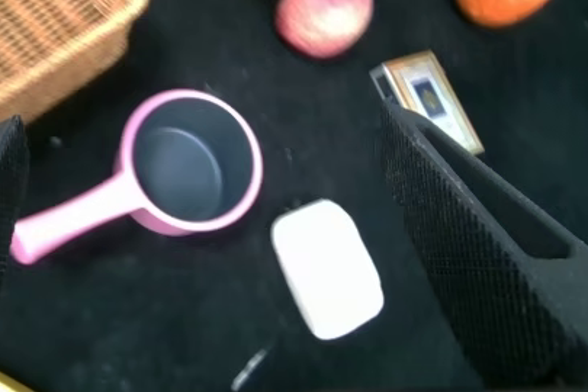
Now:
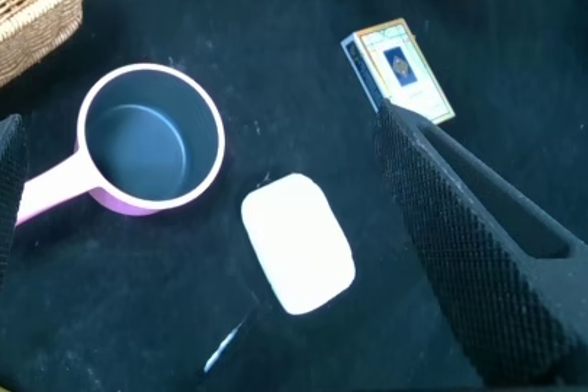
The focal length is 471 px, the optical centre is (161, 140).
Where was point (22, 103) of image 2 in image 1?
[67, 124]
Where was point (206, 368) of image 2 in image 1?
[235, 387]
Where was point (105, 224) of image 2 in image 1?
[143, 242]
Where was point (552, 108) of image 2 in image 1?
[582, 144]
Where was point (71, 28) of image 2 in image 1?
[117, 54]
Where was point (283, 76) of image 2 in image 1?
[315, 105]
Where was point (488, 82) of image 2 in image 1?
[517, 116]
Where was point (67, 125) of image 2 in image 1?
[110, 147]
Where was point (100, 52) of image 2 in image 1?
[143, 79]
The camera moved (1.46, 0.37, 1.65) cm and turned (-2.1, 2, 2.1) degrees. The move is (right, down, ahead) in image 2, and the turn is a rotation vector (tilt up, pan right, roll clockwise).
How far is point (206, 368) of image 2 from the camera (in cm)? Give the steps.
Match in image 1: (235, 387)
Lens distortion: small
Corrected for the turn = (235, 387) rotated by (2.1, -2, -2.1) degrees = (226, 362)
Disparity in x = 226 - 206 = 20 px
Pixels from centre = 226 - 161 = 65 px
Depth = (focal length * move right - pixels from centre * move ahead) / disparity = (471 * 1.46 - 65 * 1.65) / 20 = (687.66 - 107.25) / 20 = 580.41 / 20 = 29.0 cm
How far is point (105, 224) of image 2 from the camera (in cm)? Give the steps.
Match in image 1: (143, 242)
Lens distortion: small
Corrected for the turn = (143, 242) rotated by (2.1, -2, -2.1) degrees = (130, 225)
Disparity in x = 130 - 105 = 25 px
Pixels from centre = 130 - 161 = -31 px
Depth = (focal length * move right - pixels from centre * move ahead) / disparity = (471 * 1.46 - (-31) * 1.65) / 25 = (687.66 - (-51.15)) / 25 = 738.81 / 25 = 29.6 cm
